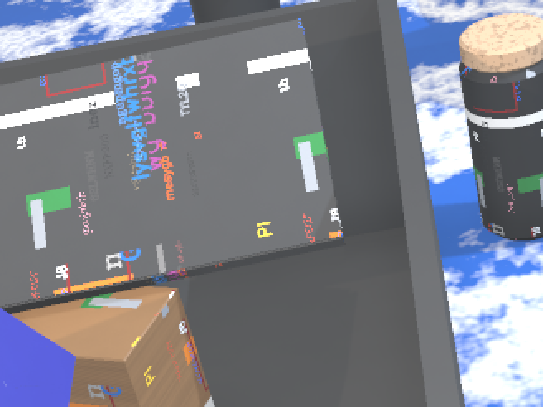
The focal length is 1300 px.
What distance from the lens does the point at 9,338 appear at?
57.3cm

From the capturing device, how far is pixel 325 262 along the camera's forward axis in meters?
0.87

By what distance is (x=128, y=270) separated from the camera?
0.69 meters

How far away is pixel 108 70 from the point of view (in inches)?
29.00

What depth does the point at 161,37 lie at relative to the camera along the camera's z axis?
819mm

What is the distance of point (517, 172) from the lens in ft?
2.66

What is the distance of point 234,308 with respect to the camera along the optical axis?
843mm

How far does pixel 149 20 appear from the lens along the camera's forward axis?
132.5 cm

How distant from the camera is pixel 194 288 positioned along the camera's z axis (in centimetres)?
87.4
